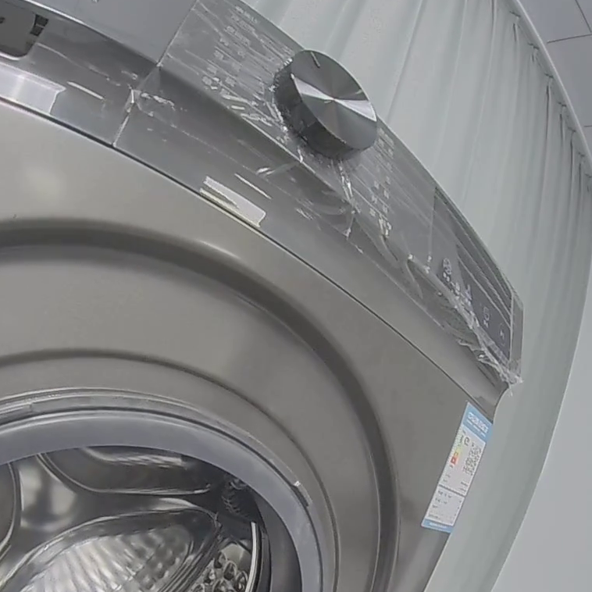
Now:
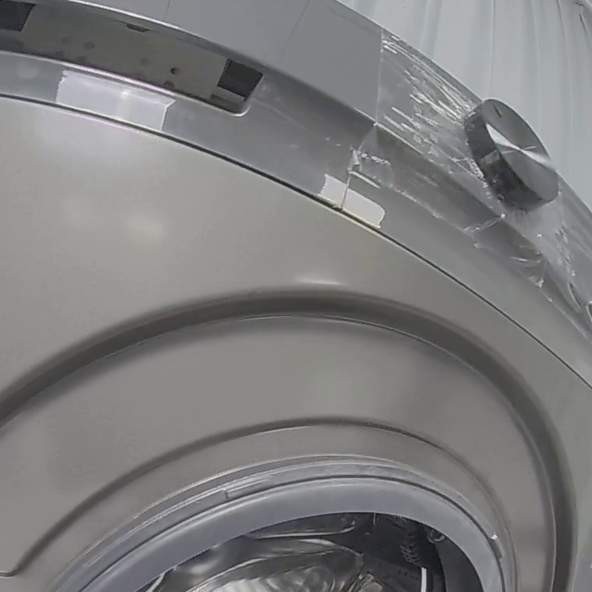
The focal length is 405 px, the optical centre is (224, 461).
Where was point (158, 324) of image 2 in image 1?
out of view
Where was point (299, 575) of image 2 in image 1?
[156, 536]
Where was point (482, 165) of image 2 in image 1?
[286, 111]
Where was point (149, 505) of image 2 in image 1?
out of view
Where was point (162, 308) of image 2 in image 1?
out of view
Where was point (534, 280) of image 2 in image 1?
[340, 229]
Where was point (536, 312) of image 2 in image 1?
[343, 260]
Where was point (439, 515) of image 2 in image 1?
[227, 456]
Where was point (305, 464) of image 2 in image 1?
[74, 392]
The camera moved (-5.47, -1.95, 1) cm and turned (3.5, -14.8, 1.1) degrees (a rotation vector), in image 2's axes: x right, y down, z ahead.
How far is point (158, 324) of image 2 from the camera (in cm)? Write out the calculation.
Match in image 1: out of view, so can't triangulate
Estimated depth ≈ 14.0 cm
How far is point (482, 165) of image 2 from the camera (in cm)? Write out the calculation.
Match in image 1: (286, 111)
Lens distortion: too large to triangulate
Estimated depth ≈ 14.5 cm
